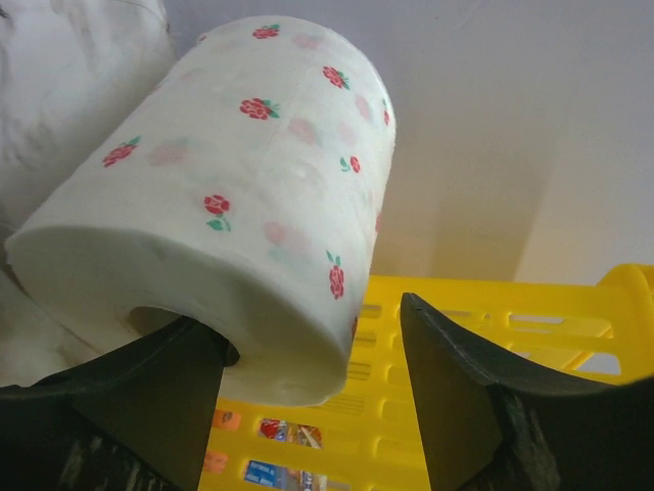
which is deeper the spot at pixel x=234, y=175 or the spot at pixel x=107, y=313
The spot at pixel x=107, y=313.

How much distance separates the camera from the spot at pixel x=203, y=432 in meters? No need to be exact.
0.11m.

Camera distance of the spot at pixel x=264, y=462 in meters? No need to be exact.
0.16m.

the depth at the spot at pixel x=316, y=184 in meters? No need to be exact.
0.11m.

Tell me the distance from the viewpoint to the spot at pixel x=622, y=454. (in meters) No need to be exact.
0.04m.

